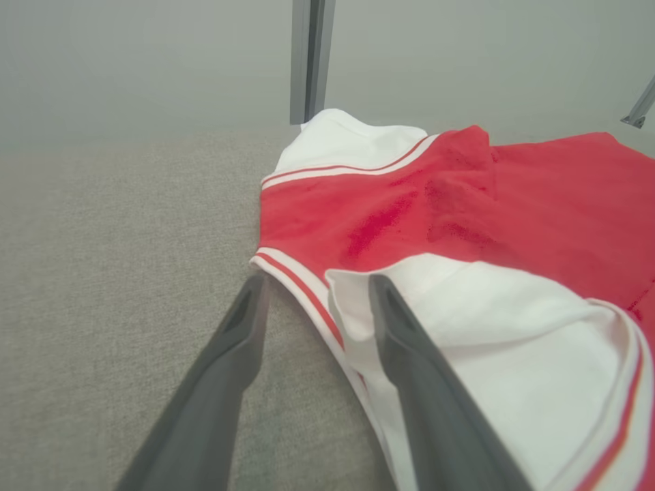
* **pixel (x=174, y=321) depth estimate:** 14.9 cm
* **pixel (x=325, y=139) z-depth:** 27.4 cm
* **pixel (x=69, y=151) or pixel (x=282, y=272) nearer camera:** pixel (x=282, y=272)
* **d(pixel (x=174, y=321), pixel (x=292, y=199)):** 9.6 cm
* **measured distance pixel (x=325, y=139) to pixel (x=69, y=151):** 21.3 cm
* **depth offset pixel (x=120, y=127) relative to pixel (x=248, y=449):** 41.3 cm
